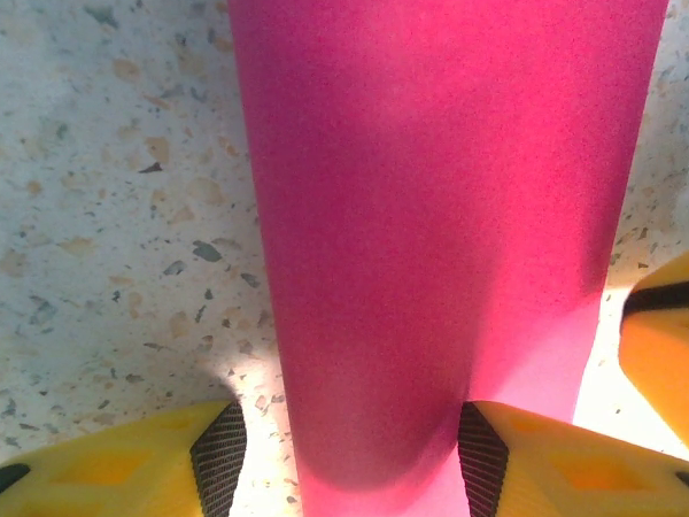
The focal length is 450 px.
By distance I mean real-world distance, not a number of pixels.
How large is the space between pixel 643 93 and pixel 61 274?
0.376 feet

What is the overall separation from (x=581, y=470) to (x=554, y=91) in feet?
0.217

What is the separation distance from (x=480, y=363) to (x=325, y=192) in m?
0.058

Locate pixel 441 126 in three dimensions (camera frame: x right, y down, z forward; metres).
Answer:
(0.017, -0.023, 0.078)

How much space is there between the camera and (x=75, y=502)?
5.6 cm

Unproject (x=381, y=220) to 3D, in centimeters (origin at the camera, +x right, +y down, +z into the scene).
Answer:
(0.7, -0.7, 8.0)

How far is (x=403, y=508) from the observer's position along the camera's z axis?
112 millimetres

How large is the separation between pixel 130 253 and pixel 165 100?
2.5 centimetres

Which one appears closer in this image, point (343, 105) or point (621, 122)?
point (343, 105)

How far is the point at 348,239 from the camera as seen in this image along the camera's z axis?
3.12 inches

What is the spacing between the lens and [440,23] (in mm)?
70

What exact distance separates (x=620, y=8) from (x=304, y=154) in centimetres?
6.5

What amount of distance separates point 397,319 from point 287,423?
0.034m

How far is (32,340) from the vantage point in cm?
7.2

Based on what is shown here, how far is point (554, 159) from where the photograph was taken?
0.296 ft

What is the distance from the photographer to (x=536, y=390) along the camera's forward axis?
0.391 feet

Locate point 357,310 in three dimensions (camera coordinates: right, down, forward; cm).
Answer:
(0.3, 1.0, 8.6)

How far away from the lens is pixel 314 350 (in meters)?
0.087

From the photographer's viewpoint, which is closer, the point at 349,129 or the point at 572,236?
the point at 349,129

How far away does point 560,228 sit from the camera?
99 mm

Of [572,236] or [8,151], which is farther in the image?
[572,236]
